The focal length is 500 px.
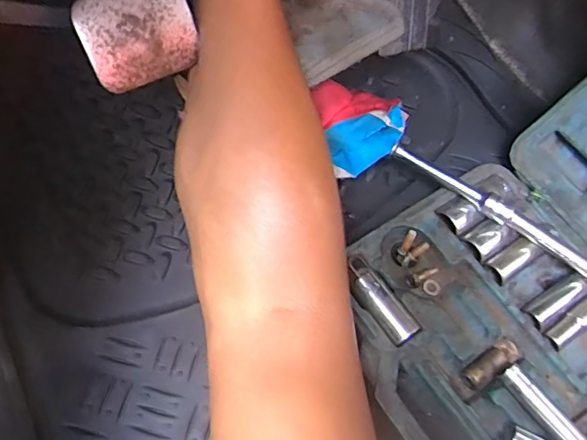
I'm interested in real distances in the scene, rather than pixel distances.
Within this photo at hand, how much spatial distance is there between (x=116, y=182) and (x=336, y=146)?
0.170 metres

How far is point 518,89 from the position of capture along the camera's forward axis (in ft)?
1.476

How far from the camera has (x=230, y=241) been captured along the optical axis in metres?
0.253

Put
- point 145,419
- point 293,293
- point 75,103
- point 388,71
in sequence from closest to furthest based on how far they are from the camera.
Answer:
point 293,293
point 145,419
point 75,103
point 388,71

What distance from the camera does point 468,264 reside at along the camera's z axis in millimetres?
349

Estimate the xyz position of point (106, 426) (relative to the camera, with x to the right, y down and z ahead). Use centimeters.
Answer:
(-11.7, 12.9, 31.2)

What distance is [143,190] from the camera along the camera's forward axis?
38.6cm

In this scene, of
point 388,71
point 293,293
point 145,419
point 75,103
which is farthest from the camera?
point 388,71

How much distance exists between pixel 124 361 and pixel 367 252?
0.179m

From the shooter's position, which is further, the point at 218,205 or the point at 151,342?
the point at 151,342

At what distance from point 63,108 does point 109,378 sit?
7.98 inches

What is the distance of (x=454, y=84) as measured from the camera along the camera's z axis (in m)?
0.458

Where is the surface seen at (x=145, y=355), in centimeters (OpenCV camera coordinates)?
(-10.0, 9.2, 33.7)

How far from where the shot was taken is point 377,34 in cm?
34.1

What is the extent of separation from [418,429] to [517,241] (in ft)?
0.502

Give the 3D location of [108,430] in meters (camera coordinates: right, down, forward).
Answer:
(-0.115, 0.132, 0.311)

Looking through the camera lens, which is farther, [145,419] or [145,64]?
[145,419]

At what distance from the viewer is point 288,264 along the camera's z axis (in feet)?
0.827

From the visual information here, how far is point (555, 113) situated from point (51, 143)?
37.3 cm

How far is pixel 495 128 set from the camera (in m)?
0.437

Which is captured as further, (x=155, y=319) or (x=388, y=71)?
(x=388, y=71)

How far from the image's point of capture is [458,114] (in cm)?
44.4

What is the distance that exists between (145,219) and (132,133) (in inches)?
2.79
